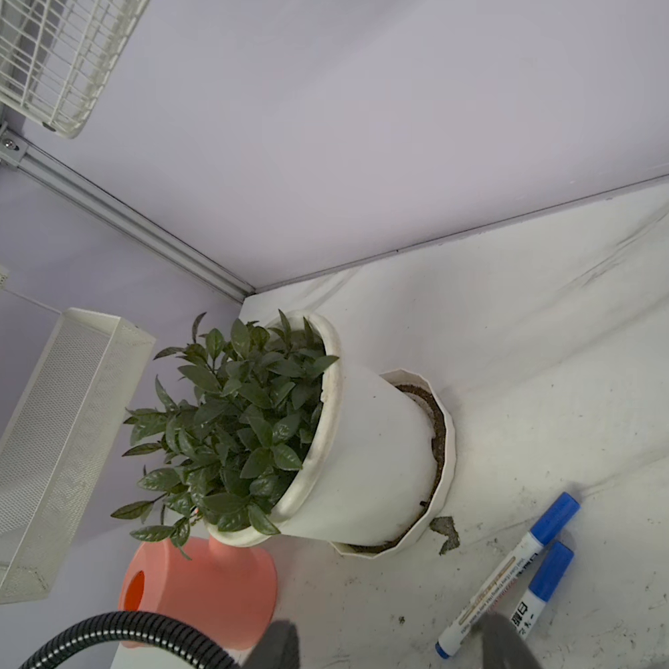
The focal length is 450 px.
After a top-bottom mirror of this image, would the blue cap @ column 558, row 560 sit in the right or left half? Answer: right
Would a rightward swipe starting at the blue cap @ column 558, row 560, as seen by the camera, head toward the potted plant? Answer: no
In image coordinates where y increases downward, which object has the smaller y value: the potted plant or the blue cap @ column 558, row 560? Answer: the potted plant
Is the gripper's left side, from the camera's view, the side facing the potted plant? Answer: yes
